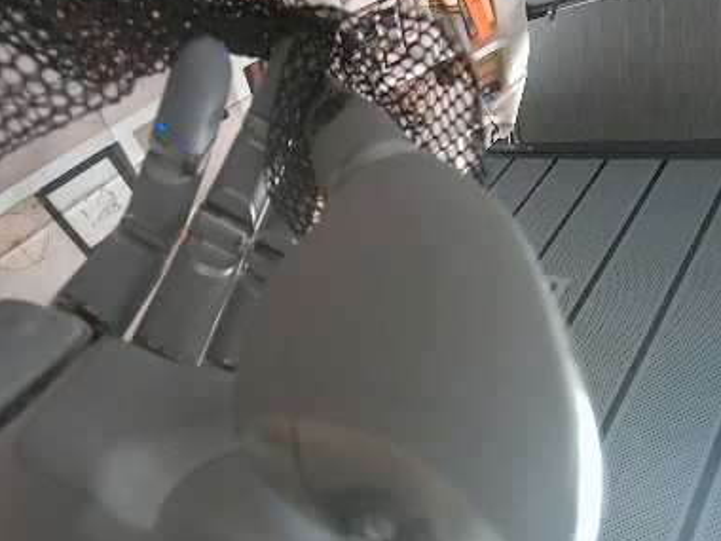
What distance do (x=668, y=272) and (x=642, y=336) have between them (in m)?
0.260

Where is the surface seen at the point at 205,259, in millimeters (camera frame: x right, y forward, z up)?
(-42, 109, 3)

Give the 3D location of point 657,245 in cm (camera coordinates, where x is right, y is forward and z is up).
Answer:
(95.4, 162.9, 7.7)

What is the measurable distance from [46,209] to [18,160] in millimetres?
58

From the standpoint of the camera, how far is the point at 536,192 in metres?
2.009

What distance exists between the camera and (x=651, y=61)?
1720 mm

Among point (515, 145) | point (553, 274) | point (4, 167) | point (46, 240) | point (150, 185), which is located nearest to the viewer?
point (150, 185)

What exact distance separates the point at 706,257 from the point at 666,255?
90mm

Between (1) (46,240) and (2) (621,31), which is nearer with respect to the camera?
(1) (46,240)

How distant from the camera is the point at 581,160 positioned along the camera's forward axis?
2065 millimetres

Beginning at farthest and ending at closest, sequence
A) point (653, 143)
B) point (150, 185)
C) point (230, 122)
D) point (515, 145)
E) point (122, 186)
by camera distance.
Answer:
point (515, 145) > point (653, 143) > point (230, 122) > point (122, 186) > point (150, 185)

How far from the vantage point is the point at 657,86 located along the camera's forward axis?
5.772 ft

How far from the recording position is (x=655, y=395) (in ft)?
4.195

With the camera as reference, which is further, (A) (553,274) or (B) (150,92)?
(A) (553,274)

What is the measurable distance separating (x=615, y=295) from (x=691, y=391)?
343mm

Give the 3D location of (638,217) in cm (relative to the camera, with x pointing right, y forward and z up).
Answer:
(95.9, 173.6, 17.7)

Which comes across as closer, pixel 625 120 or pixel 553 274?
pixel 553 274

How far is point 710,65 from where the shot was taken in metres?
1.647

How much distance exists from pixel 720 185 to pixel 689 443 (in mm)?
963

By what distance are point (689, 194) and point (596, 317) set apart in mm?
618

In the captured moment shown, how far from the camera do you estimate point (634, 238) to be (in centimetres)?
167.2

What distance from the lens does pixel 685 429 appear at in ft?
3.953

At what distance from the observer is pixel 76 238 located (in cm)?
47.2
